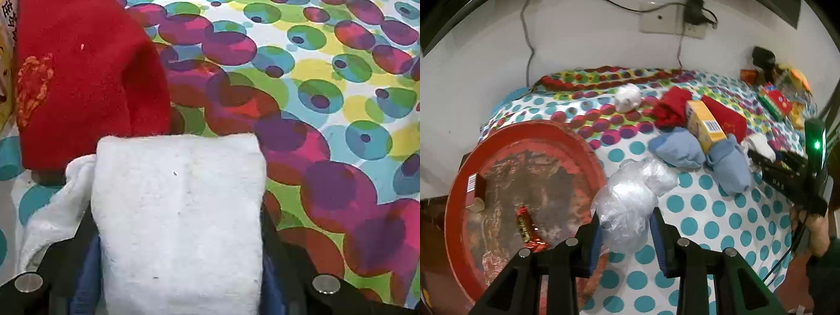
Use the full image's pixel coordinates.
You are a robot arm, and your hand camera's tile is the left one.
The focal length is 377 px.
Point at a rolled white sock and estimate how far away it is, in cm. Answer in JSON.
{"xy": [180, 233], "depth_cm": 9.6}
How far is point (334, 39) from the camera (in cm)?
21.3
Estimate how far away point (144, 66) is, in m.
0.130
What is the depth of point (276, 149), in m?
0.160
